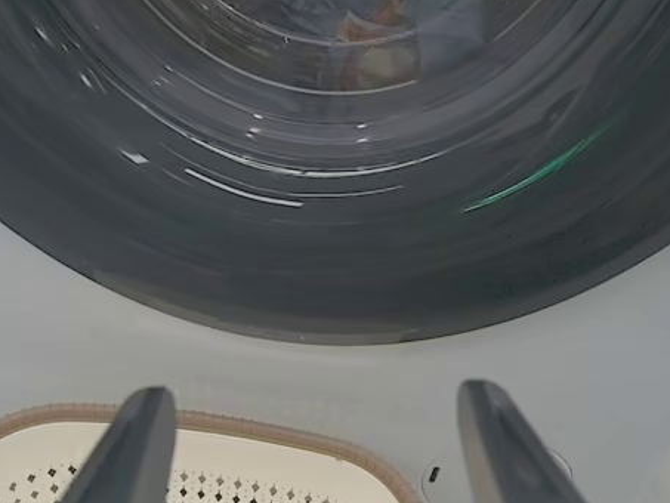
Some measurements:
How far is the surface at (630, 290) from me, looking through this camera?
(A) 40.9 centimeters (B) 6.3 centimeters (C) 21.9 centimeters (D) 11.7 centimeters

(A) 40.9 centimeters

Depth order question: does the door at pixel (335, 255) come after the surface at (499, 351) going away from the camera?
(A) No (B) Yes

(A) No

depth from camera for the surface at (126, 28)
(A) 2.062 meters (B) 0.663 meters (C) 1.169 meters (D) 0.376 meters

(D) 0.376 meters

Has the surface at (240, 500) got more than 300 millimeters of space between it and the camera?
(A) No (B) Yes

(B) Yes

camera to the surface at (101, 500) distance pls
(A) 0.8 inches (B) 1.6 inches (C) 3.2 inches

(C) 3.2 inches

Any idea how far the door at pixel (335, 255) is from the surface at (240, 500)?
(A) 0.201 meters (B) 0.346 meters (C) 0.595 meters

(A) 0.201 meters

